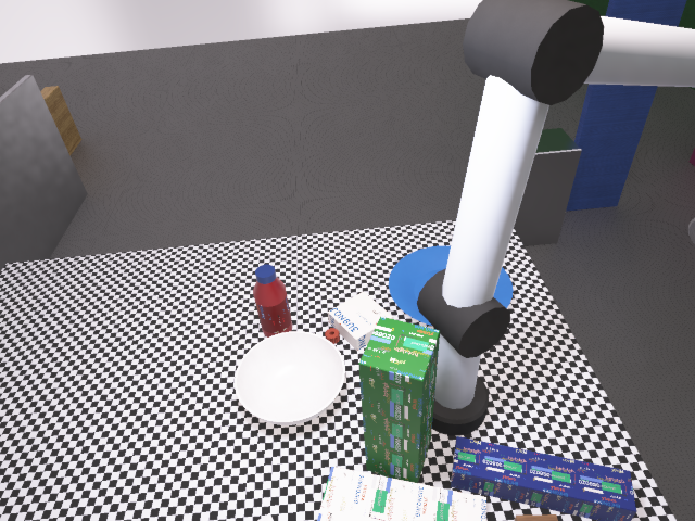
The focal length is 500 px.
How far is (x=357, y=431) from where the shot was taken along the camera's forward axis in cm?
67.7

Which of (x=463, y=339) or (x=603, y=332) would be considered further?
(x=603, y=332)

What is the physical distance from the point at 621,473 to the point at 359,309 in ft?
1.332

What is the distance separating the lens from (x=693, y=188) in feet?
7.781

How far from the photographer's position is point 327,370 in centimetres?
73.4

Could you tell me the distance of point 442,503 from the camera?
0.584 metres

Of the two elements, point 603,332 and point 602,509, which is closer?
point 602,509

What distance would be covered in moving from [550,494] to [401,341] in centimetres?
25.0

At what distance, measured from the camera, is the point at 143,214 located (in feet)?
8.185

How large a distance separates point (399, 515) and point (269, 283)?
13.93 inches

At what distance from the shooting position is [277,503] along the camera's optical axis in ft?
1.999

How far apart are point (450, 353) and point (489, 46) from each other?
1.101 ft

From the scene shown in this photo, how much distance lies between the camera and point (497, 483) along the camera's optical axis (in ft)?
1.898

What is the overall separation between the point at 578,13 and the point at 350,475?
20.89 inches

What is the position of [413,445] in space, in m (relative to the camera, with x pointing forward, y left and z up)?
(0.556, -0.072, -0.203)

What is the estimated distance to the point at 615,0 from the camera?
1.732 m

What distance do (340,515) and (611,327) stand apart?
1.503 metres

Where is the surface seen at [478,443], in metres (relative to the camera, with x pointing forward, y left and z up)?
(0.612, -0.157, -0.221)

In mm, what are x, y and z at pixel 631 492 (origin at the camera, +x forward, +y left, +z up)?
(559, -310, -254)

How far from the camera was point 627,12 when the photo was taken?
1.760 m

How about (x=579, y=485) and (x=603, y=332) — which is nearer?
(x=579, y=485)
